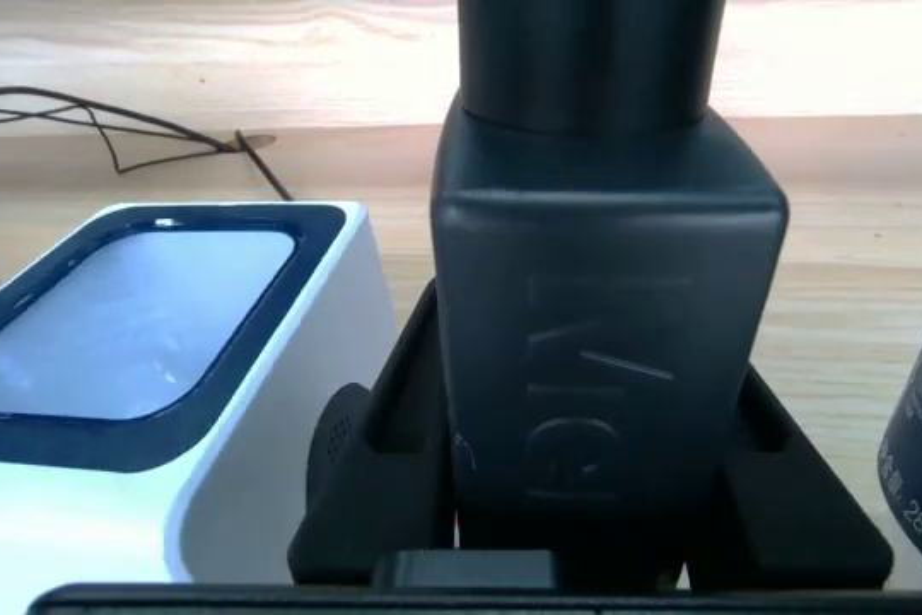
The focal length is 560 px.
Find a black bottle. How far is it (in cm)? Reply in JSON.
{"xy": [612, 210], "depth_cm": 5.4}
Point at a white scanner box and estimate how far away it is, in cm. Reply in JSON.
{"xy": [149, 438], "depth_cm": 9.4}
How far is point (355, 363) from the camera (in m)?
0.143
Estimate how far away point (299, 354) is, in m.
0.118
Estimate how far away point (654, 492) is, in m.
0.075
